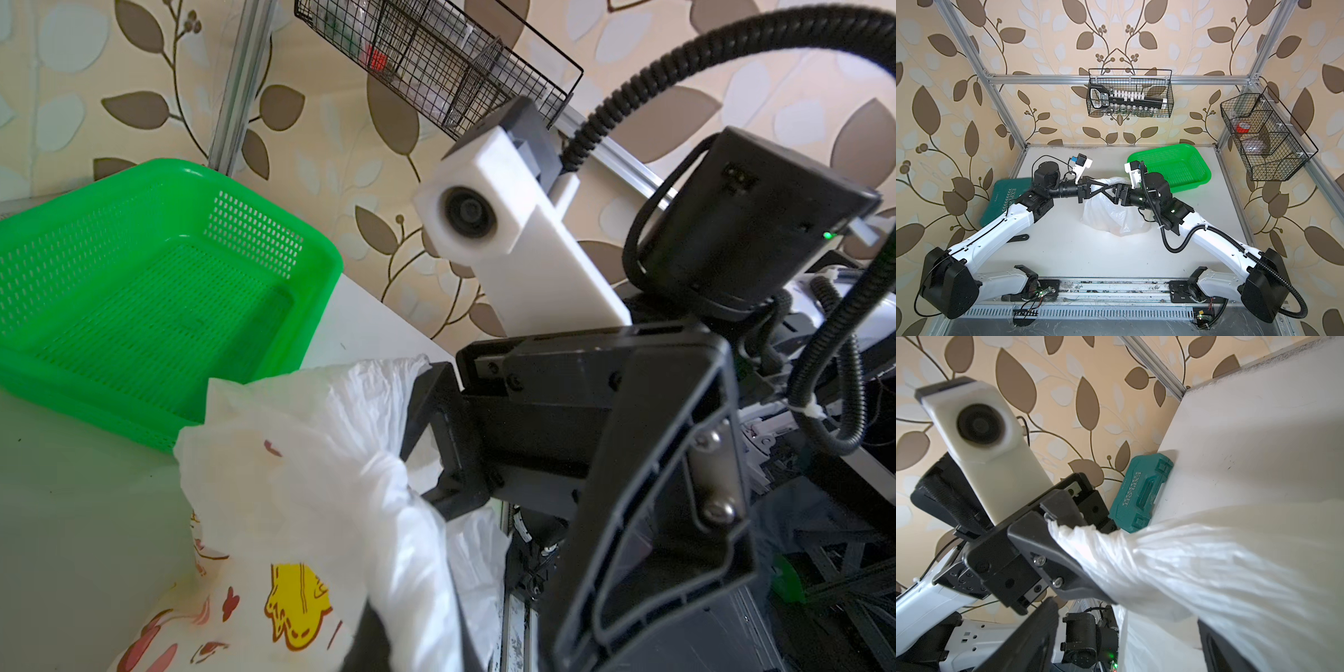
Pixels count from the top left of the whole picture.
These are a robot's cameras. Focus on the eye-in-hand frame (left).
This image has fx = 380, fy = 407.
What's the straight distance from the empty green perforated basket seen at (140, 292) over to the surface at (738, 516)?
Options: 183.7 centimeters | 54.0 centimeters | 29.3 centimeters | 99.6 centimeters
54.0 centimeters
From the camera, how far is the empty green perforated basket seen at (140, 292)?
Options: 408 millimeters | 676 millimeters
408 millimeters
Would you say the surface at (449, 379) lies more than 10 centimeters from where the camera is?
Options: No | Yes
Yes
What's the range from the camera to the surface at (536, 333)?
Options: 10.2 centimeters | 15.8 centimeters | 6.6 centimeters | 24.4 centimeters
15.8 centimeters
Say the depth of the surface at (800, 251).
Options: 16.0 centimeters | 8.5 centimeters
16.0 centimeters
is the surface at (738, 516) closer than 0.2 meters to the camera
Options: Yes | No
Yes
